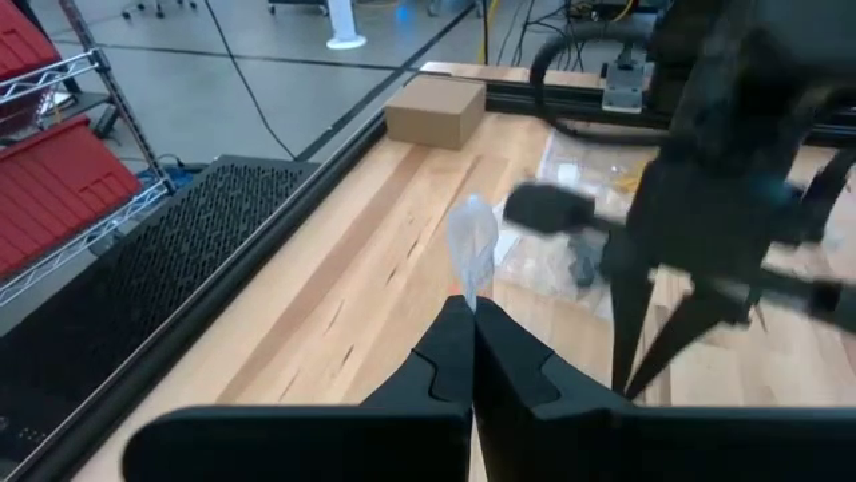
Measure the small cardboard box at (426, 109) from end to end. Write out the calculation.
True span: about 12.6 cm
Edges: (387, 104), (480, 117)
Span in the image = sqrt((480 - 387)^2 + (117 - 104)^2) = 94 px
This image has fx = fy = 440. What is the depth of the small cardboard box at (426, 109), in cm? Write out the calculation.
Depth = focal length * true span / span in the image = 440 * 12.6 / 94 = 59.0 cm
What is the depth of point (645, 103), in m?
0.58
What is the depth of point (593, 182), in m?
0.49
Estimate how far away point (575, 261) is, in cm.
39.5
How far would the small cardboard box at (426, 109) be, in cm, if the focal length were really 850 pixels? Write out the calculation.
Depth = focal length * true span / span in the image = 850 * 12.6 / 94 = 113.9 cm
